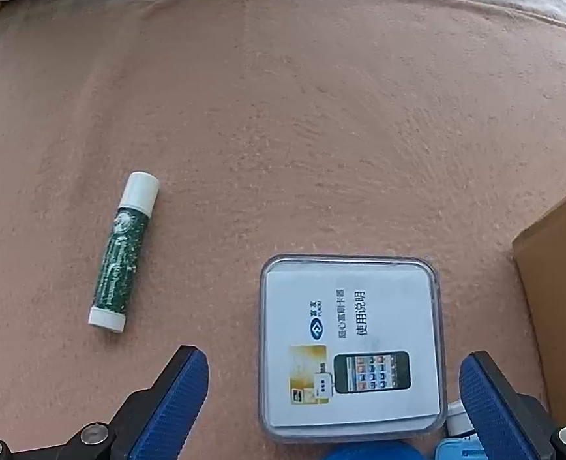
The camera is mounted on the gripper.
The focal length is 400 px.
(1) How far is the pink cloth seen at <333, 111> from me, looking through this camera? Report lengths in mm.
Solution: 208 millimeters
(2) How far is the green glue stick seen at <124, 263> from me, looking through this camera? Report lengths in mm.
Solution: 159 millimeters
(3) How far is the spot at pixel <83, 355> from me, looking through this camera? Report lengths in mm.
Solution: 156 millimeters
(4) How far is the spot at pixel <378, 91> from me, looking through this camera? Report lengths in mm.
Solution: 215 millimeters
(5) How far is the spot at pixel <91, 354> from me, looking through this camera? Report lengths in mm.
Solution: 157 millimeters
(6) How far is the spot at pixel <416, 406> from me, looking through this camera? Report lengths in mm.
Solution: 130 millimeters
